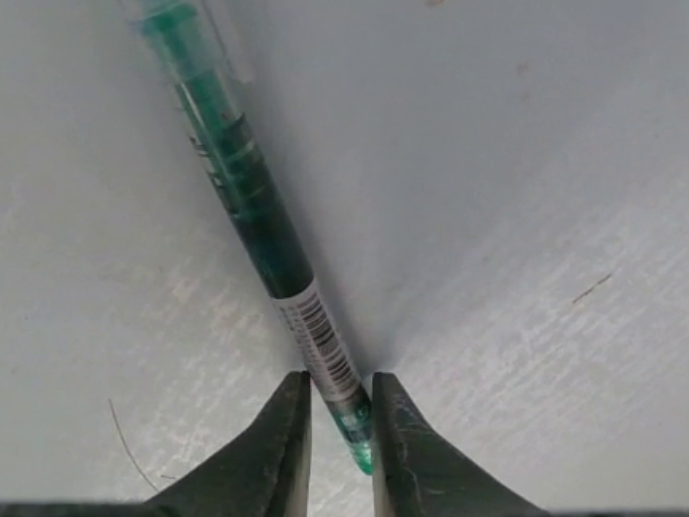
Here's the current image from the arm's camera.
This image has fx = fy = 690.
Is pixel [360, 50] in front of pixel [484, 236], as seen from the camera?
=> Yep.
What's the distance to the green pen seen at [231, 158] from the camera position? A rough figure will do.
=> 5 inches.
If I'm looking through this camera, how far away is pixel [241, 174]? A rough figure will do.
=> 5 inches.
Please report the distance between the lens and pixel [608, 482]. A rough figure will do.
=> 7 inches.
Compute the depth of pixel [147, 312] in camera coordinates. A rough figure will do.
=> 6 inches.
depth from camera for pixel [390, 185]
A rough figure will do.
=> 5 inches.
